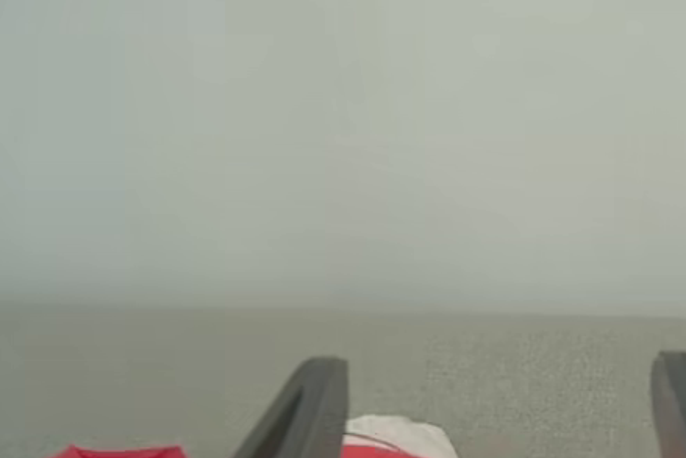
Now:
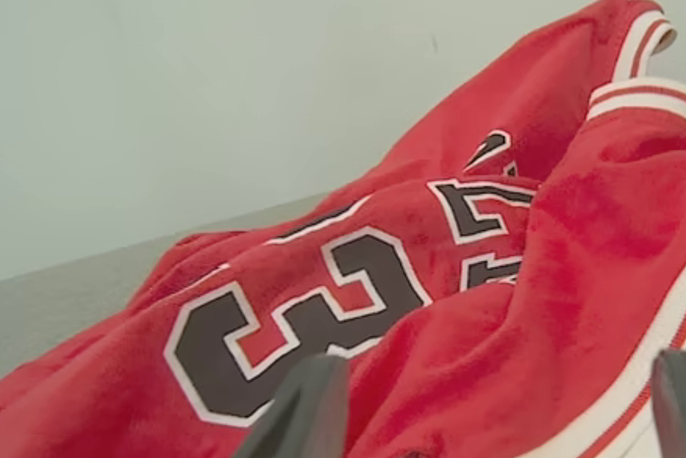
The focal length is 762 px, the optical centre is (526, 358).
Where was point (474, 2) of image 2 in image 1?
[466, 146]
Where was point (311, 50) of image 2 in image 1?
[292, 146]
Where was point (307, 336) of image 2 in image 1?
out of view
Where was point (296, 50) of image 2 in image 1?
[276, 142]
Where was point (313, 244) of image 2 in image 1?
out of view
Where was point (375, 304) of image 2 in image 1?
out of view
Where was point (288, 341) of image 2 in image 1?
out of view
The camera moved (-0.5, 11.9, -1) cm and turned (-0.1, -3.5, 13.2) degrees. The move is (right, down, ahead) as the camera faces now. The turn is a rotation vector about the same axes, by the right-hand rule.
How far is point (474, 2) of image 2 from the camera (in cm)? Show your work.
Same point in image 1: (466, 146)
Lens distortion: small
With the camera's turn undone = (466, 146) rotated by (0.1, 3.5, -13.2) degrees = (466, 160)
Shift in y = 160 - 2 = 158 px
Pixels from centre = 160 - 358 = -198 px
Depth = (focal length * move down - pixels from centre * move ahead) / shift = (762 * 11.9 - (-198) * (-1)) / 158 = (9067.8 - 198) / 158 = 8869.8 / 158 = 56.1 cm
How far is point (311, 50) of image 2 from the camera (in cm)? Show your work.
Same point in image 1: (292, 146)
Lens distortion: small
With the camera's turn undone = (292, 146) rotated by (0.1, 3.5, -13.2) degrees = (300, 201)
Shift in y = 201 - 50 = 151 px
Pixels from centre = 201 - 358 = -157 px
Depth = (focal length * move down - pixels from centre * move ahead) / shift = (762 * 11.9 - (-157) * (-1)) / 151 = (9067.8 - 157) / 151 = 8910.8 / 151 = 59.0 cm
